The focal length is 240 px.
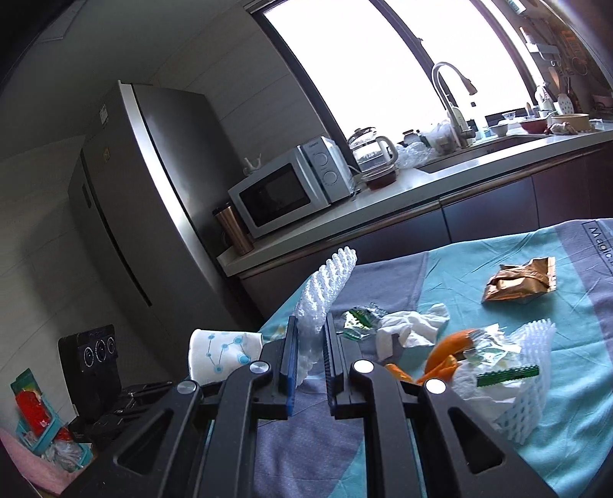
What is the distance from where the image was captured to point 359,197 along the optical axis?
80.0 centimetres

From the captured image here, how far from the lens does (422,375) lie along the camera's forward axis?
0.205 m

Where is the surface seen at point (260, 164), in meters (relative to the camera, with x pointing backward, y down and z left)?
(-1.050, -0.489, 0.231)

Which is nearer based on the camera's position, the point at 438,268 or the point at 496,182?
the point at 438,268

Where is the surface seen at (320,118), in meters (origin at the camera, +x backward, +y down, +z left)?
(-1.043, -0.760, -0.066)

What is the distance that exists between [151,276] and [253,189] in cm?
58.3

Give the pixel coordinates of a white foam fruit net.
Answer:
[325,287]

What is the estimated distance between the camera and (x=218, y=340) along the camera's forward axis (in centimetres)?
20.7

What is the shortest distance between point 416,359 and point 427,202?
1.588ft

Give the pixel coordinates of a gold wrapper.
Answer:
[517,282]

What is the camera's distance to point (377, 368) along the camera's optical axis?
7.6 cm

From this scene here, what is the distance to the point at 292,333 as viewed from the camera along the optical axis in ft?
0.343

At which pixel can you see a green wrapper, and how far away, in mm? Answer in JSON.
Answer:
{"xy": [358, 319], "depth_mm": 324}

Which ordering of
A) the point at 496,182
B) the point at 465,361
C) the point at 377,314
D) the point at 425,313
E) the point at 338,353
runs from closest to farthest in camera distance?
the point at 338,353 < the point at 465,361 < the point at 425,313 < the point at 377,314 < the point at 496,182

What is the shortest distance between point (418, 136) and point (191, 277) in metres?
1.176

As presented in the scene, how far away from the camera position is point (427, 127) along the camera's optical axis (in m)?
0.850

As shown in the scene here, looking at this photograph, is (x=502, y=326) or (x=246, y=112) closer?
(x=502, y=326)

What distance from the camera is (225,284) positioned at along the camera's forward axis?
0.844 metres

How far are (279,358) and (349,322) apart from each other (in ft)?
0.802

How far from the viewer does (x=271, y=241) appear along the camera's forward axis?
81.7cm
